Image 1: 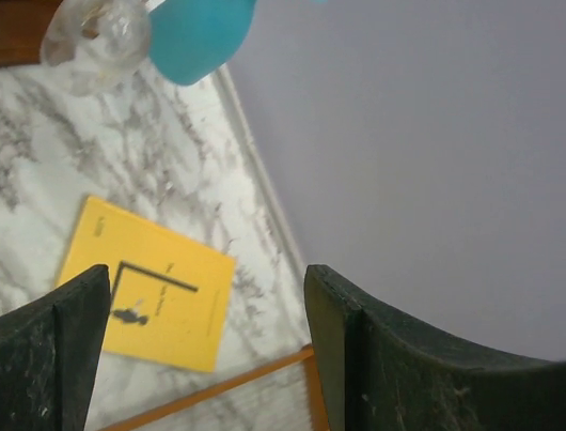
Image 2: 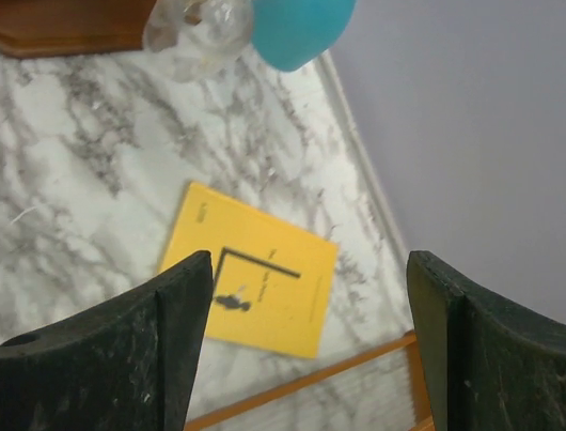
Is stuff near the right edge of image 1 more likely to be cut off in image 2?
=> yes
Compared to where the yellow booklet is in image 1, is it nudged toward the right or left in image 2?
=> right
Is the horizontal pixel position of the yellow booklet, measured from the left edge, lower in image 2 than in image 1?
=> no
